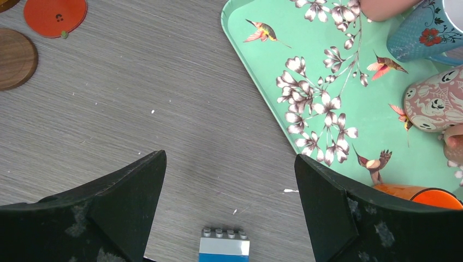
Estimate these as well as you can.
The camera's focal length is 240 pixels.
**how much further does the gripper need to advance to be level with the big brown coaster near (x=18, y=51)
Answer in centimeters.**
21.1cm

**Distance the end effector must still advance to come level with the orange cup near (x=434, y=196) in centimeters?**
3.5cm

**The gripper needs to line up with the orange cup near (x=434, y=196); what side-to-side move does that take in centimeters?**
24.3cm right

**Figure out whether the big brown coaster near (x=18, y=51) lies left or right of the hand.**
left

